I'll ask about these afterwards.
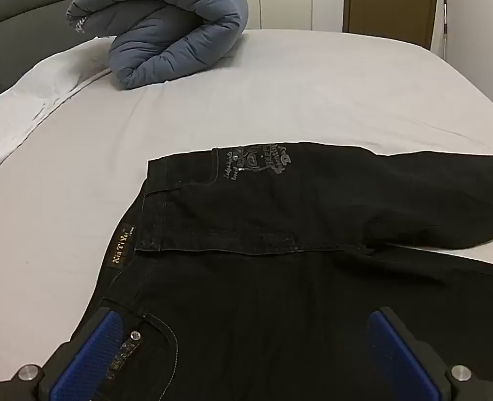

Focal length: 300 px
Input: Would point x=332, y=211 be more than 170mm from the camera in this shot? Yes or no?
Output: Yes
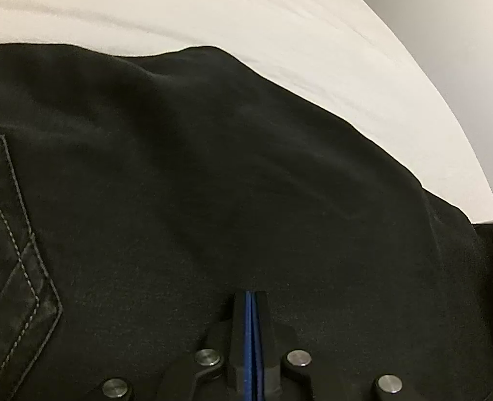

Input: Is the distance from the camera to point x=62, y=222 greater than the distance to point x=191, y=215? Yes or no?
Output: No
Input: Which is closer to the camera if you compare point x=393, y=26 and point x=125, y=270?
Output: Point x=125, y=270
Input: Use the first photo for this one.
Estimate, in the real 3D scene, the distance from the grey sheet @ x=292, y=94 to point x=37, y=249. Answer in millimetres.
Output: 628mm
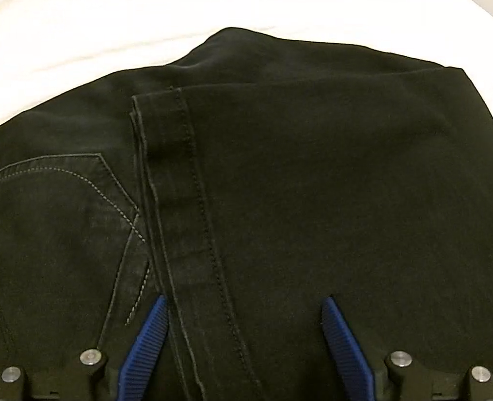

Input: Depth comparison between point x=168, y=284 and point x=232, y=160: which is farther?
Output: Point x=232, y=160
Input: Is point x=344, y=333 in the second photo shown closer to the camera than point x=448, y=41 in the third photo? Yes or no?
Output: Yes
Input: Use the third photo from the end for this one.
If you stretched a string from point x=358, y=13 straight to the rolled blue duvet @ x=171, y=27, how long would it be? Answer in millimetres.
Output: 2020mm
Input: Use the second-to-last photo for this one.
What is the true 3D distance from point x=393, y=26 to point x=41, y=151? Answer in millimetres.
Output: 2160mm
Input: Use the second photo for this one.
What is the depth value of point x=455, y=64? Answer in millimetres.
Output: 1179mm
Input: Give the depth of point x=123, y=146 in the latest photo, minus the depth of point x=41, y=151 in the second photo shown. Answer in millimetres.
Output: 41mm
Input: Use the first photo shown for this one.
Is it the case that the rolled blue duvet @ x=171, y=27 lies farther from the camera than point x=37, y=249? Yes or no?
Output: Yes
